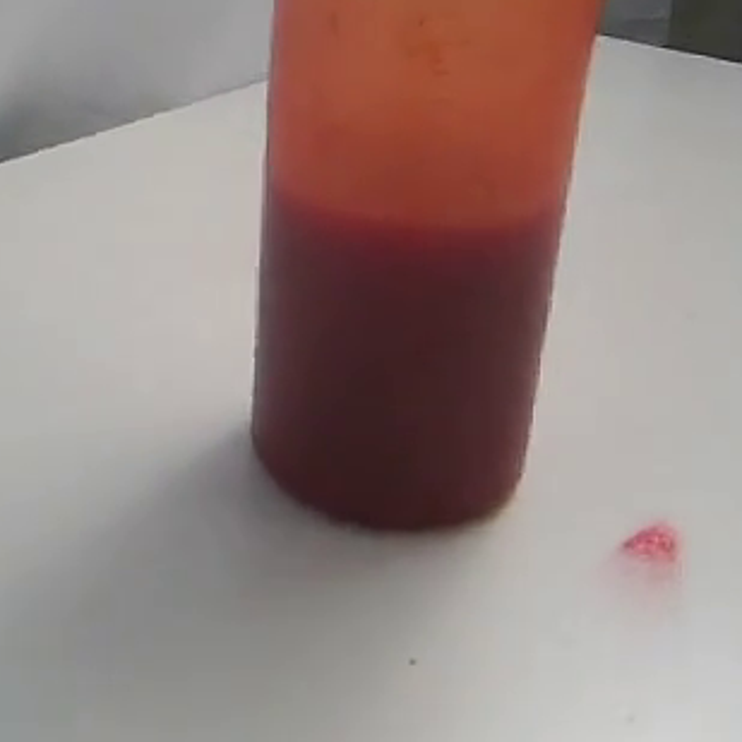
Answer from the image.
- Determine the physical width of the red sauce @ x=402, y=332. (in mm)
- Just about 64 mm.
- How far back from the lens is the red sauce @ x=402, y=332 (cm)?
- It's roughly 24.6 cm from the lens.
